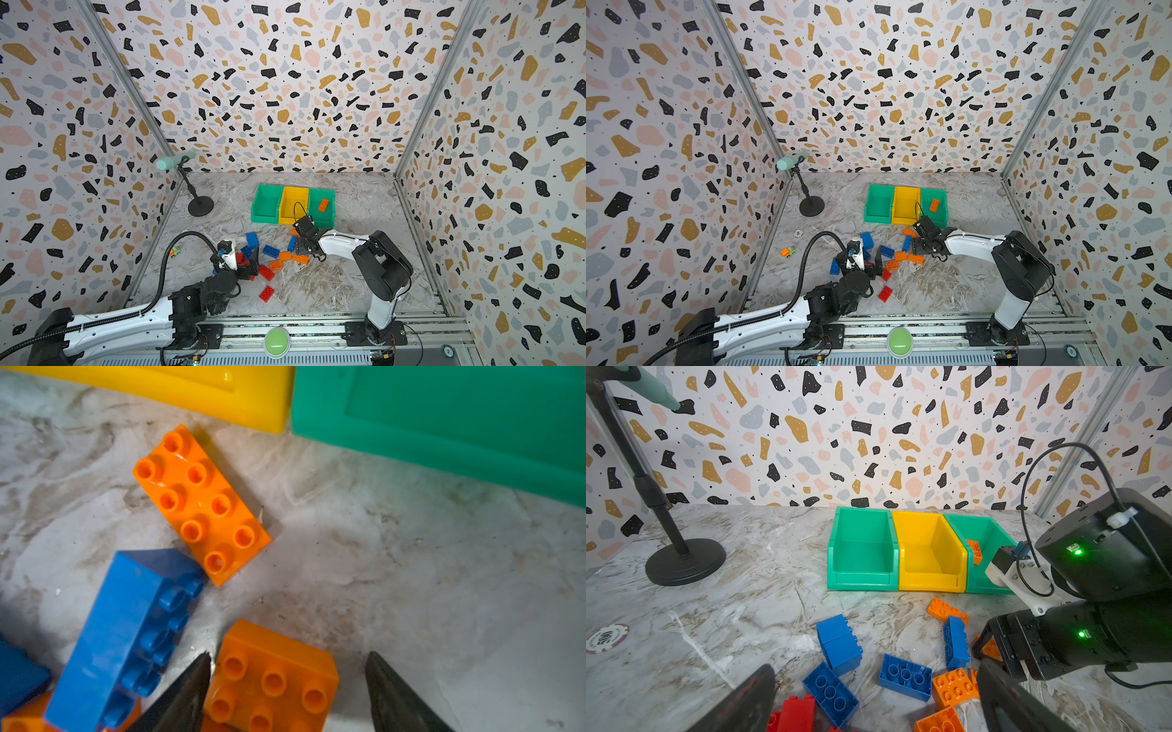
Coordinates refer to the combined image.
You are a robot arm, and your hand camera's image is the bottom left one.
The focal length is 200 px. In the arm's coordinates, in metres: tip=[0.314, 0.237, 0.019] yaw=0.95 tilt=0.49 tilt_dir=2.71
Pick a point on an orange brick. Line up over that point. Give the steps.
Orange brick: at (272, 683)
Where the gripper would land: (289, 664)
Error right in the image ≈ -0.005 m
Error up in the image ≈ 0.002 m
Image right, in the arm's axes = (cos(yaw), sin(yaw)) = (cos(0.95), sin(0.95)) = (0.582, 0.813)
Image up, in the arm's axes = (-sin(yaw), cos(yaw)) = (-0.813, 0.582)
Move = error right · image right + error up · image up = -0.005 · (0.582, 0.813) + 0.002 · (-0.813, 0.582) = (-0.005, -0.003) m
Goal = tip + move = (0.314, 0.237) + (-0.005, -0.003) = (0.309, 0.234) m
Length of the move = √((-0.005)² + (-0.003)²) = 0.006 m
Already lined up (within 0.02 m)? 0.006 < 0.02, so yes
